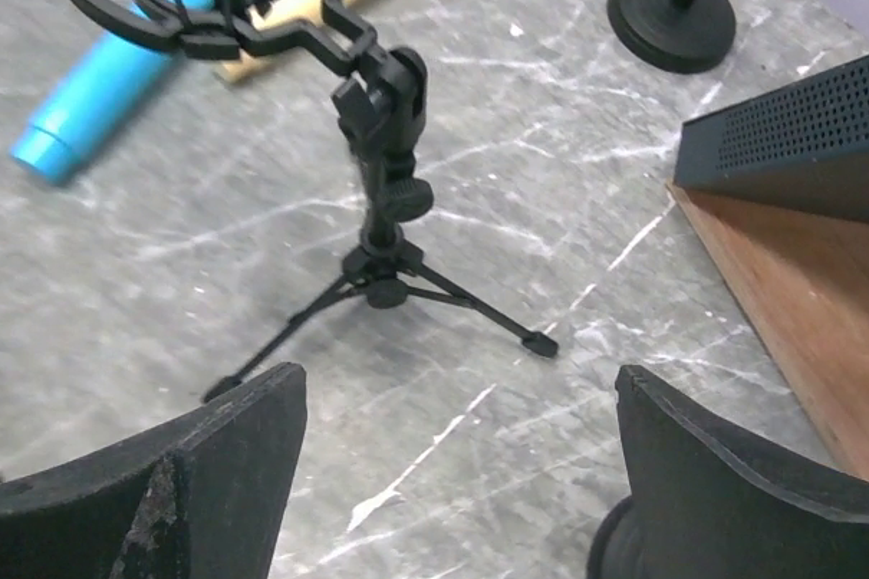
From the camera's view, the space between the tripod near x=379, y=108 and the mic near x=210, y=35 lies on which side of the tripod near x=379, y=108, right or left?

left

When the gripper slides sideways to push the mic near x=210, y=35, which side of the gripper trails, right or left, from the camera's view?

right

